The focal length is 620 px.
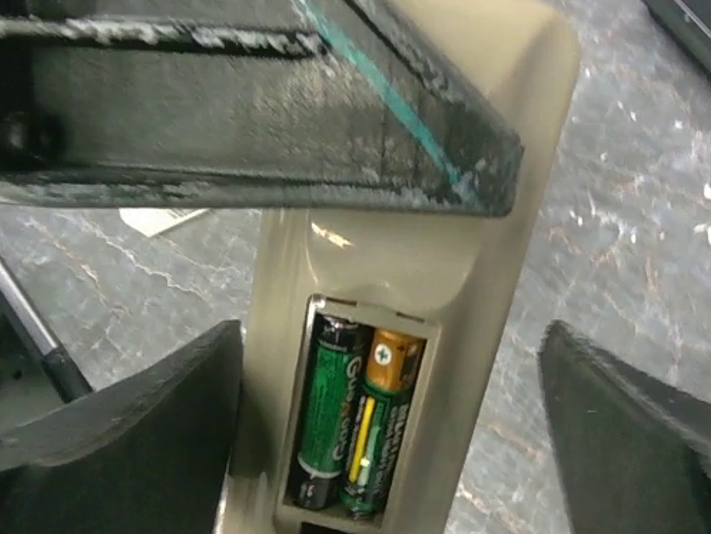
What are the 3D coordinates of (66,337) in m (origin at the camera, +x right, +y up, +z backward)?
(-0.188, -0.046, -0.417)

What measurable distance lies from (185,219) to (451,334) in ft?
1.10

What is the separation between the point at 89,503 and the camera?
0.252ft

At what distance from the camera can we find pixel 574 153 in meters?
0.36

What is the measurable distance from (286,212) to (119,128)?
0.03m

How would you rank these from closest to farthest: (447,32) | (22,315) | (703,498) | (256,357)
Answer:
1. (703,498)
2. (447,32)
3. (256,357)
4. (22,315)

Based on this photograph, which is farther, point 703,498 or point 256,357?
point 256,357

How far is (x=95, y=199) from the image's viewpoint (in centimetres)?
9.4

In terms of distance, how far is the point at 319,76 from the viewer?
0.09 m

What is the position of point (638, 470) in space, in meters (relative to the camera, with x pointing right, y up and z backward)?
(0.041, -0.029, -0.086)

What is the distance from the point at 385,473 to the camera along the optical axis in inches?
4.80

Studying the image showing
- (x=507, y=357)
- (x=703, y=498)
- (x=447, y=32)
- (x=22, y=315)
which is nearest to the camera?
(x=703, y=498)

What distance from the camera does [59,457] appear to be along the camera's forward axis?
7.3 centimetres

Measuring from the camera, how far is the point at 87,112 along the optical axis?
0.10m

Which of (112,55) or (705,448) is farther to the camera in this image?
(112,55)

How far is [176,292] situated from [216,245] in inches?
1.55

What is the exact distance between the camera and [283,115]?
0.09 metres

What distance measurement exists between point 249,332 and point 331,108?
0.05m

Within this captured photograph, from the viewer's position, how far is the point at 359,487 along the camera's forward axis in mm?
123

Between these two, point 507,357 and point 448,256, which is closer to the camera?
point 448,256

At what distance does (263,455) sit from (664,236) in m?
0.29

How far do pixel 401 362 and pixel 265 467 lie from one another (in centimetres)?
3.7

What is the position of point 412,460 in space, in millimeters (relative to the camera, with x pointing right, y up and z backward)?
(11, -38, -120)
